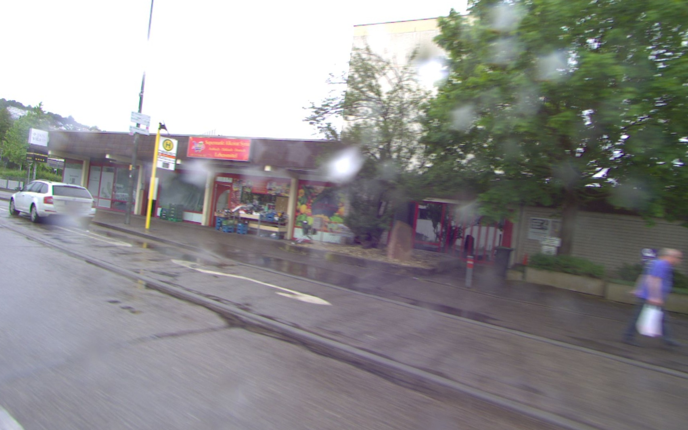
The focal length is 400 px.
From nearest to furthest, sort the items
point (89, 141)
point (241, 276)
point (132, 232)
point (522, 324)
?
point (522, 324) < point (241, 276) < point (132, 232) < point (89, 141)

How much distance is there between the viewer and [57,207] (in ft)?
45.7

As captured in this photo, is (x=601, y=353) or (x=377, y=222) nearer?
(x=377, y=222)

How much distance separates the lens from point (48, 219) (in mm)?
15771

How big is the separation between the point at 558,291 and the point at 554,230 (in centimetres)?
679

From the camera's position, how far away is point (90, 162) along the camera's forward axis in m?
25.2

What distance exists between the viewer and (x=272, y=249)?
13923 millimetres

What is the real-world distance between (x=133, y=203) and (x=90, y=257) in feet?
50.6

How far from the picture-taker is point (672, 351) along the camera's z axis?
669cm

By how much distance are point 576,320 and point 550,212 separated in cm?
1091

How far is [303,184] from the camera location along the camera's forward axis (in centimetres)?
1820

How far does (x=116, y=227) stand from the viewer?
15191mm

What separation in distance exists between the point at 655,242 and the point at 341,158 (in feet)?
45.5

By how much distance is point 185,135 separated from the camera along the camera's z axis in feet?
60.9

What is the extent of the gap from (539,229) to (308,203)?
10.7 m

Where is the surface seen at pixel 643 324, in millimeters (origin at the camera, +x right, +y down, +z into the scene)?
(5086, 1785, 6562)

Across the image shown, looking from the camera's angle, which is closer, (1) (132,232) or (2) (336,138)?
(2) (336,138)

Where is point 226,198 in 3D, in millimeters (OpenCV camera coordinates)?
(-6289, -825, 21494)

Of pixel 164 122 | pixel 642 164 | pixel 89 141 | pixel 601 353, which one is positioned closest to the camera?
pixel 642 164

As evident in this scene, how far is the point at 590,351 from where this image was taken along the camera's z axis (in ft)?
55.1

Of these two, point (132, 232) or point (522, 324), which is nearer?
point (522, 324)

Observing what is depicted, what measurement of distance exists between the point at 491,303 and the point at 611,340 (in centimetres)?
262

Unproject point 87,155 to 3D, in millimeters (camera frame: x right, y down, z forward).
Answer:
(-15236, -3367, 24293)
